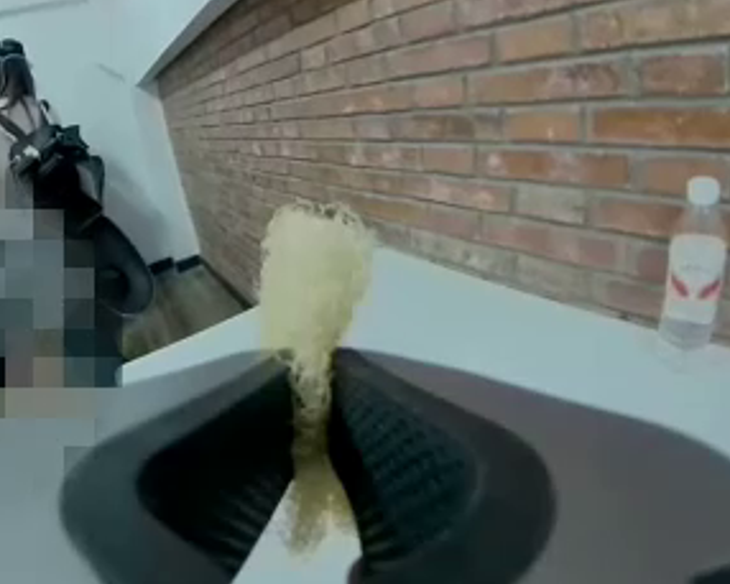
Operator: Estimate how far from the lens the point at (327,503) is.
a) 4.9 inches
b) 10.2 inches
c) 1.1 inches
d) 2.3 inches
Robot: a)
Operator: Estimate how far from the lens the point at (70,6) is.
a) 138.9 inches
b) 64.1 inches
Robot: b)
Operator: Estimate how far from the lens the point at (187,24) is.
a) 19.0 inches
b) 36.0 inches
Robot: b)
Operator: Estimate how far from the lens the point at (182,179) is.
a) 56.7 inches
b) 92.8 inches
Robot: b)
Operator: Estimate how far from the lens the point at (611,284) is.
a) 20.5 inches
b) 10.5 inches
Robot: a)
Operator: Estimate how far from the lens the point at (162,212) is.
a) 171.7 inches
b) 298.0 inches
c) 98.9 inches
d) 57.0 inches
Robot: c)
